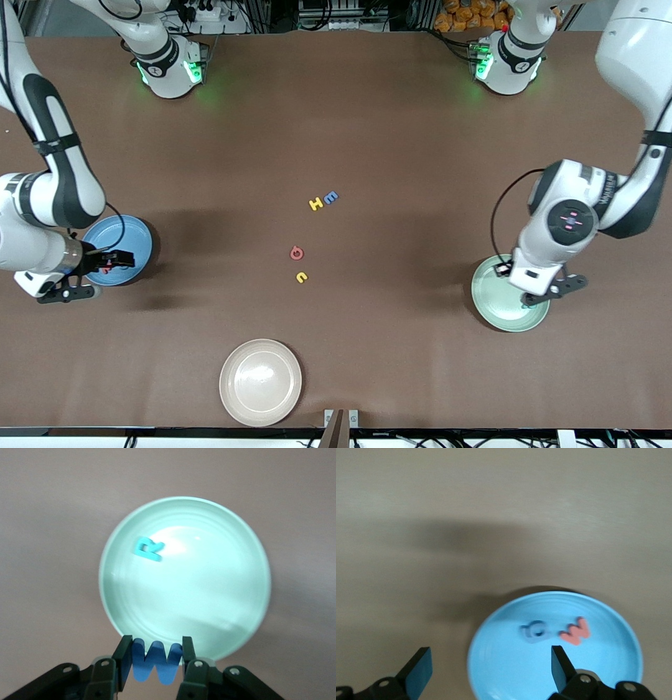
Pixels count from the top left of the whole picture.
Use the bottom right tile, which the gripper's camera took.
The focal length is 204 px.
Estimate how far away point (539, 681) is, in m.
0.259
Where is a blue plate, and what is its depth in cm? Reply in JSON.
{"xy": [509, 668], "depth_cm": 25.8}
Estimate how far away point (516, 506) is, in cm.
22.0
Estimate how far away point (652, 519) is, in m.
0.213
